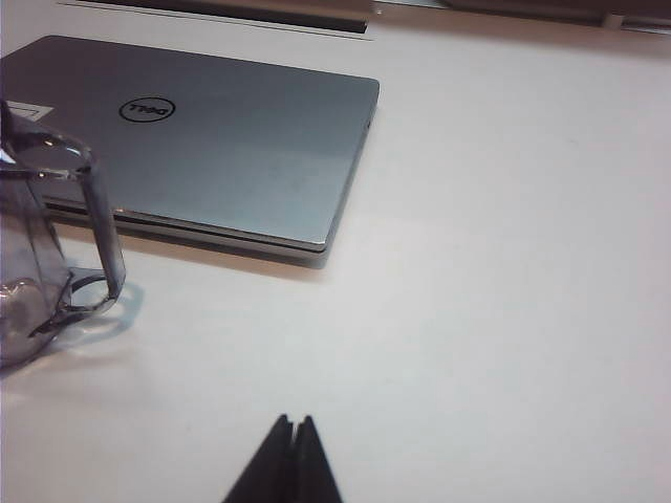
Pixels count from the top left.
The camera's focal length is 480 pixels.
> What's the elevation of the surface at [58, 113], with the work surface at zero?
roughly 0.8 inches
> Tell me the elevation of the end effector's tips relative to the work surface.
roughly 4.0 inches
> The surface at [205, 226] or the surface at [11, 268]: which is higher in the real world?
the surface at [11, 268]
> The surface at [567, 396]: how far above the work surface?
roughly 0.0 inches
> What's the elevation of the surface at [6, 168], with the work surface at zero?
roughly 3.9 inches
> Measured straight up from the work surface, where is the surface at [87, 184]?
roughly 3.3 inches
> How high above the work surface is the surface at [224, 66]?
roughly 0.8 inches
